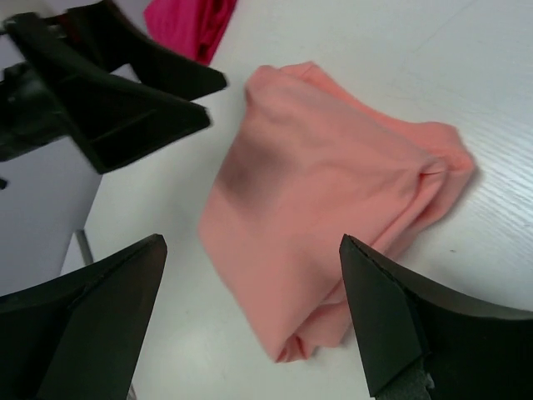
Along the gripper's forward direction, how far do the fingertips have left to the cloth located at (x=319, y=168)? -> Approx. 11.0 centimeters
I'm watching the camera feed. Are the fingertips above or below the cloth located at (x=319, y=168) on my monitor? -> Below
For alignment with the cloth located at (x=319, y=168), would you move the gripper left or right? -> Right
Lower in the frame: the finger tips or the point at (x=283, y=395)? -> The point at (x=283, y=395)
